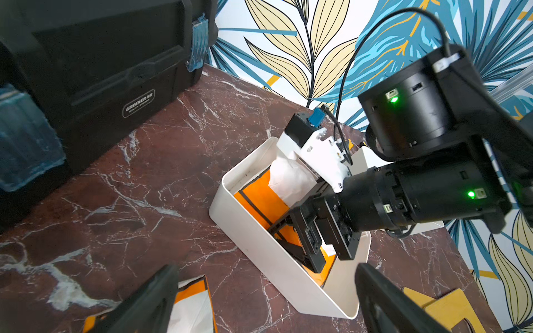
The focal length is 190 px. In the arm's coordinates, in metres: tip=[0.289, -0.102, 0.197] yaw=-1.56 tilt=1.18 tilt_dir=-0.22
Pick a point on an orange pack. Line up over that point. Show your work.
Orange pack: at (259, 196)
Where the gripper would land: (212, 291)
Gap right in the image: about 0.055 m
Gap up in the image: about 0.114 m
Image right, in the arm's axes = (cos(yaw), sin(yaw)) = (cos(-1.56), sin(-1.56)) = (0.011, -1.000)
Image up, in the arm's axes = (-sin(yaw), cos(yaw)) = (1.000, 0.011)
Move = gap right * image right + gap up * image up = 0.055 * (0.011, -1.000) + 0.114 * (1.000, 0.011) = (0.115, -0.054) m
Goal = tip + move = (0.289, -0.102) + (0.115, -0.054) = (0.404, -0.156) m
Length of the move = sqrt(0.115^2 + (-0.054)^2) = 0.127 m
Lined up to begin with (within 0.02 m)? 0.127 >= 0.02, so no
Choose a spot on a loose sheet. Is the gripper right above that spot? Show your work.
Loose sheet: at (288, 178)
Where the gripper would land: (212, 291)
Gap right in the image: about 0.086 m
Gap up in the image: about 0.135 m
Image right, in the arm's axes = (cos(yaw), sin(yaw)) = (cos(-1.56), sin(-1.56)) = (0.011, -1.000)
Image up, in the arm's axes = (-sin(yaw), cos(yaw)) = (1.000, 0.011)
Move = gap right * image right + gap up * image up = 0.086 * (0.011, -1.000) + 0.135 * (1.000, 0.011) = (0.136, -0.085) m
Goal = tip + move = (0.289, -0.102) + (0.136, -0.085) = (0.425, -0.187) m
Length of the move = sqrt(0.136^2 + (-0.085)^2) = 0.160 m
Lined up (within 0.02 m)? 0.160 >= 0.02, so no
